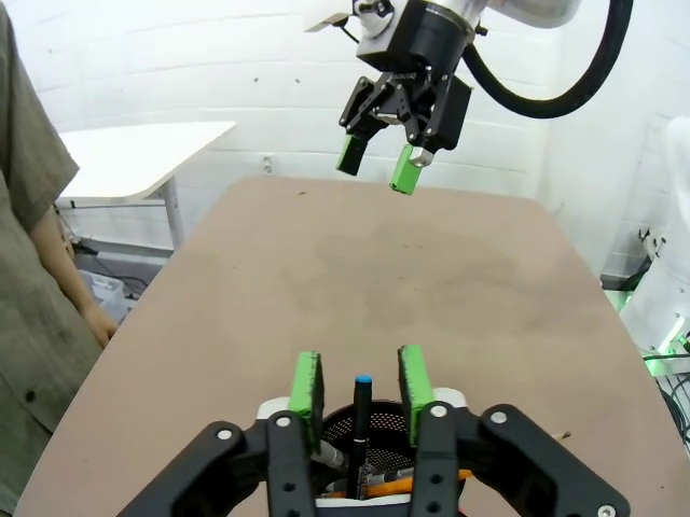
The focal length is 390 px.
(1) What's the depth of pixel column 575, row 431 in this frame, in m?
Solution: 0.283 metres
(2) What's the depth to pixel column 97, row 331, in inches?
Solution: 21.5 inches
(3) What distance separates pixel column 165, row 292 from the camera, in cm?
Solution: 42.3 centimetres
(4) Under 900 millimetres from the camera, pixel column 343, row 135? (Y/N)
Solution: N
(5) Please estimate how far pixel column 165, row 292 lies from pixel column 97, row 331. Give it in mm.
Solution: 244 millimetres
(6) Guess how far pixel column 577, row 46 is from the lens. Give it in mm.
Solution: 1174 millimetres
